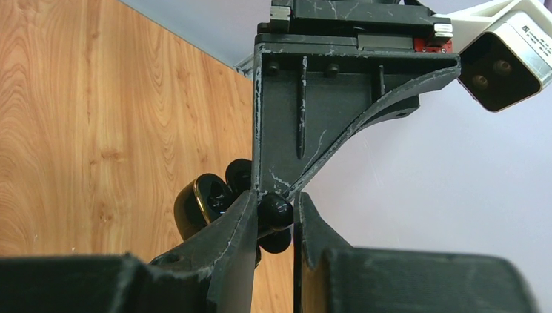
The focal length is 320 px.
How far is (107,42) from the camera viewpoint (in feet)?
1.758

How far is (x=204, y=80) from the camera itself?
719mm

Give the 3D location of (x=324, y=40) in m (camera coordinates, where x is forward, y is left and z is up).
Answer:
(0.150, -0.023, 0.055)

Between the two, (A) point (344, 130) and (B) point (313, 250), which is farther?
(A) point (344, 130)

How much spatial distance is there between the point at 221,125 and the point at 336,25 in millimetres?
568

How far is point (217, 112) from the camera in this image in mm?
709

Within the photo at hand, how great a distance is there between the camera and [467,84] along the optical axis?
19.0 centimetres

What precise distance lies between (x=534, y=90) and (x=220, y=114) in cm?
61.4

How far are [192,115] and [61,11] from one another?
258mm

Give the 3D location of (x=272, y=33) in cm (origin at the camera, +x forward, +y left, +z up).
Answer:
(15.0, 0.2, 5.8)

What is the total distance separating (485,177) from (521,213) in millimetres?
77

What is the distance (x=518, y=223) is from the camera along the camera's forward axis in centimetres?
50.6

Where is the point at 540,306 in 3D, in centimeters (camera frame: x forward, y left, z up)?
(46.8, -40.4, -22.9)

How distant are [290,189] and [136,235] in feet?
1.183

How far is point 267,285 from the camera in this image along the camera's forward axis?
0.610 metres

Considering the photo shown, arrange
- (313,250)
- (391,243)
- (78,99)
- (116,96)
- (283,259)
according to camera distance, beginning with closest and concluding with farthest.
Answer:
(313,250) → (78,99) → (116,96) → (391,243) → (283,259)

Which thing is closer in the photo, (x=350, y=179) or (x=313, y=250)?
(x=313, y=250)

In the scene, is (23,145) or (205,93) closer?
(23,145)

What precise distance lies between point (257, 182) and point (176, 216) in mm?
48

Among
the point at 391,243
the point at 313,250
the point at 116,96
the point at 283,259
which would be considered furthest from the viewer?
the point at 283,259

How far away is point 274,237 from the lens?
15.3 centimetres

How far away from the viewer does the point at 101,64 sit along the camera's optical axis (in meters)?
0.509

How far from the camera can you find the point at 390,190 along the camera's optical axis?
2.088ft
